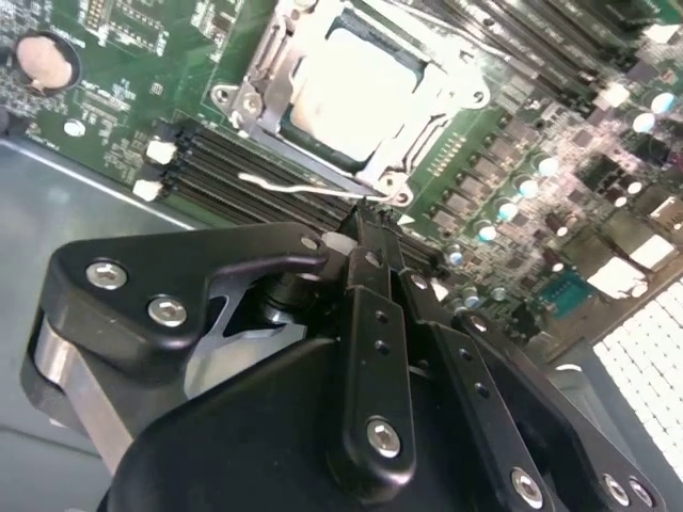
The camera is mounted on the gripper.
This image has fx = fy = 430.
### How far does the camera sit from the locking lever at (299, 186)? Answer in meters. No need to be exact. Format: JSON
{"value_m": 0.20}

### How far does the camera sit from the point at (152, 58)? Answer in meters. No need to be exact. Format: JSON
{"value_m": 0.17}

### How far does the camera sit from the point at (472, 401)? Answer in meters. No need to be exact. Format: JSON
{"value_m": 0.08}

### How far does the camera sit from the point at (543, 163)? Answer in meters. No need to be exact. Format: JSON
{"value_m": 0.19}

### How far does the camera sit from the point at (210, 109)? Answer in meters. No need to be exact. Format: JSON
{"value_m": 0.18}

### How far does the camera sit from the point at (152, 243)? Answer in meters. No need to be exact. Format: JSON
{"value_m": 0.08}

